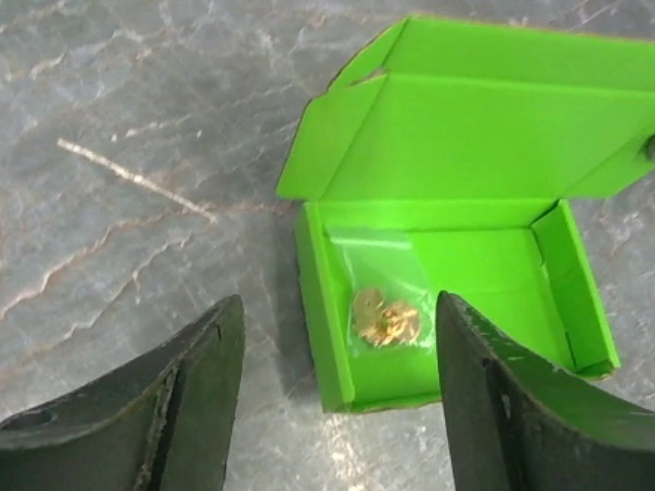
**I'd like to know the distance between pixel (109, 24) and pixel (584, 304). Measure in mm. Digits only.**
244

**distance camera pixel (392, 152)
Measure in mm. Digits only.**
197

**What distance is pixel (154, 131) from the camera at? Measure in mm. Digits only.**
247

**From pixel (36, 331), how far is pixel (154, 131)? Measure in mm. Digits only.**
91

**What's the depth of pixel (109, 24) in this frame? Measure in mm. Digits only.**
252

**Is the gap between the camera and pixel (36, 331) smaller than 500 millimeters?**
yes

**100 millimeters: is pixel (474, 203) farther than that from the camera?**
yes

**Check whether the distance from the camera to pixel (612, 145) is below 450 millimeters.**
yes

